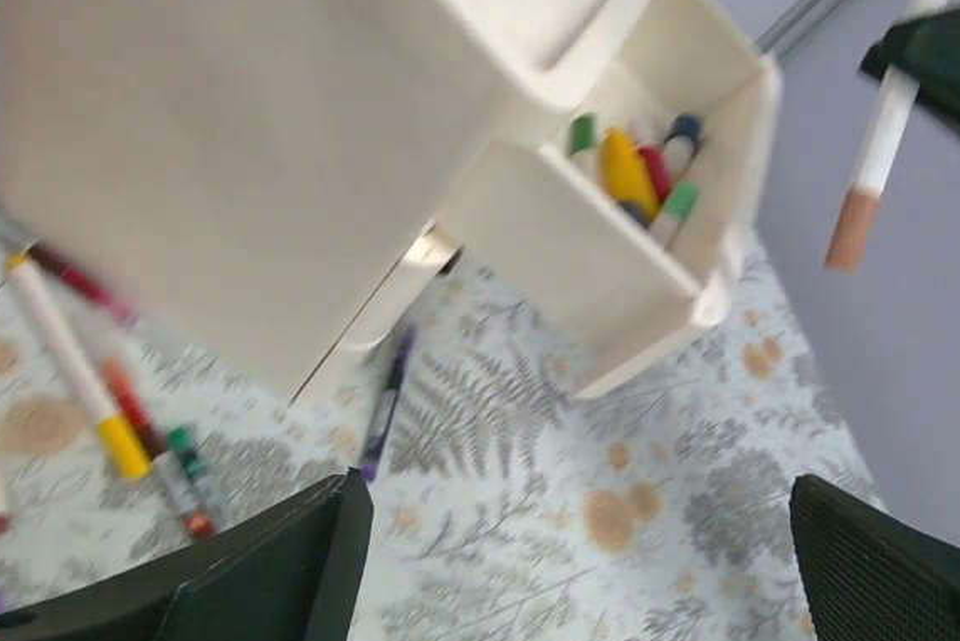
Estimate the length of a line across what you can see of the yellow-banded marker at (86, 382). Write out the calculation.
Real size ≈ 12.6 cm
Endpoints: (15, 256), (140, 477)
Apparent size = √((140 − 15)² + (477 − 256)²) = 254 px
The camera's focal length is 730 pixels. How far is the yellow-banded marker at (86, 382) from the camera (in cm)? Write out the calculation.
Depth = focal length × real size / apparent size = 730 × 12.6 / 254 = 36.2 cm
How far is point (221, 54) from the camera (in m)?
0.25
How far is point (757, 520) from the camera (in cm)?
61.4
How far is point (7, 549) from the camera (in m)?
0.30
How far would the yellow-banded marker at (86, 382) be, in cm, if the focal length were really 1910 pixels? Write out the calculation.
Depth = focal length × real size / apparent size = 1910 × 12.6 / 254 = 94.7 cm
